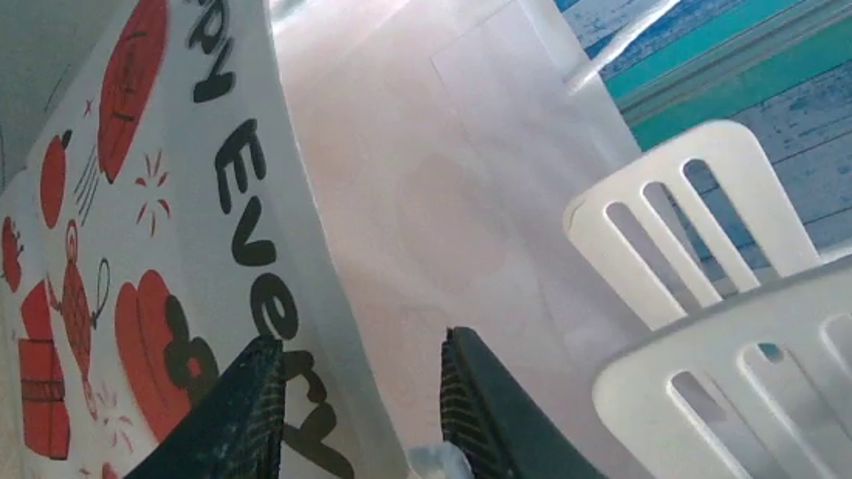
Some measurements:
### Is the bag at (341, 182) beyond where the jaws end up after a 100 mm advance along their pointing direction?
A. Yes
B. No
A.

### How far is the bag at (341, 182) laterally from where the fingertips are? No need to be exact.
9 mm to the left

